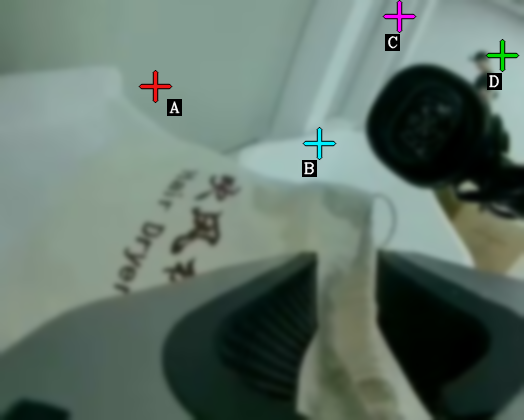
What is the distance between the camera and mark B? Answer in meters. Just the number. 1.178
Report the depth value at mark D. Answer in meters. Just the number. 2.229
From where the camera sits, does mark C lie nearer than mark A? No.
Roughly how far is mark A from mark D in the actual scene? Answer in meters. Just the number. 4.354
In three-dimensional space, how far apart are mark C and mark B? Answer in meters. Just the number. 1.277
